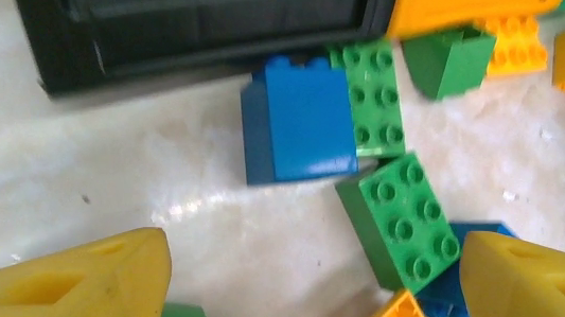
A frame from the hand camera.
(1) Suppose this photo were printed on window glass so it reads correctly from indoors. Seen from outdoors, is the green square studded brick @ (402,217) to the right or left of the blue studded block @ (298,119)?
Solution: left
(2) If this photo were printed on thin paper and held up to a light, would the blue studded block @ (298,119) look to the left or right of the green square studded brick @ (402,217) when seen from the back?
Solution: right
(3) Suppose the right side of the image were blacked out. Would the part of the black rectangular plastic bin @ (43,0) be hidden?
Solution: no
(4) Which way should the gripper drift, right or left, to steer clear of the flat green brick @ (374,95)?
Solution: left
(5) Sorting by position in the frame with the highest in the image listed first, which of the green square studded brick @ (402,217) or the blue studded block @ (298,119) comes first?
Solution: the blue studded block
